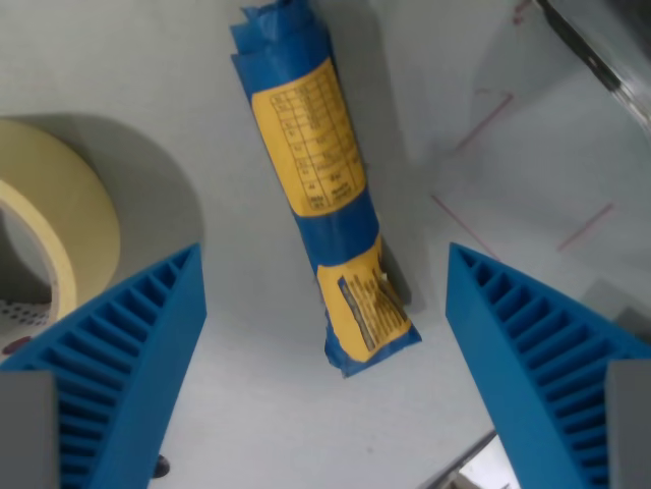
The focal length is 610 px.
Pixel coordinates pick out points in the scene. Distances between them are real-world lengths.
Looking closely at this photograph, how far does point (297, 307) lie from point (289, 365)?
0.033 m

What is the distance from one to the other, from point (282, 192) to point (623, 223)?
0.476 feet

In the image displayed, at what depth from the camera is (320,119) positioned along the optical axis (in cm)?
21.4

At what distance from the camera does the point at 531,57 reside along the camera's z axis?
23.6 centimetres

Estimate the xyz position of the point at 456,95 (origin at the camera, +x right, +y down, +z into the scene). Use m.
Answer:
(0.050, -0.061, 0.242)

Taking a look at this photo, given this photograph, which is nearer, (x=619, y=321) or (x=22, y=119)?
(x=22, y=119)

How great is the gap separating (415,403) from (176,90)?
184 mm

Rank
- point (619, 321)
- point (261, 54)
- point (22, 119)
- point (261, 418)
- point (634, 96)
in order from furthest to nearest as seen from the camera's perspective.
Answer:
point (261, 418) > point (619, 321) > point (22, 119) > point (634, 96) > point (261, 54)

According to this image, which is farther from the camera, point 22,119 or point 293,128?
point 22,119

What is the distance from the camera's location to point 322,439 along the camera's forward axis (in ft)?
1.037

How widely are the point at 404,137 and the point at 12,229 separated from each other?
172mm

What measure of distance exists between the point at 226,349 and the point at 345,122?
13.0 cm

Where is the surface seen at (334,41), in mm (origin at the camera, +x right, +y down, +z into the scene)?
(2, -80, 235)

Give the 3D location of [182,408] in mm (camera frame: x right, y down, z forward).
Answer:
(-73, 79, 309)

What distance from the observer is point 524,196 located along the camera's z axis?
259 mm

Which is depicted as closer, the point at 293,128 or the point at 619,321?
the point at 293,128

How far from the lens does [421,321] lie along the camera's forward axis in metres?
0.286

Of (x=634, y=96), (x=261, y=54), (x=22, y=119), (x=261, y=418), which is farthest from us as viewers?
(x=261, y=418)

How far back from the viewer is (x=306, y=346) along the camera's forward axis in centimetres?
29.3

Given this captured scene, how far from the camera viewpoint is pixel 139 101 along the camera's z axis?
24.6cm

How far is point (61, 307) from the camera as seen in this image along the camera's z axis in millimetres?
226

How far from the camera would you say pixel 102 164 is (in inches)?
10.12

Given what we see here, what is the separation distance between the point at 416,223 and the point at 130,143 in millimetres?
124
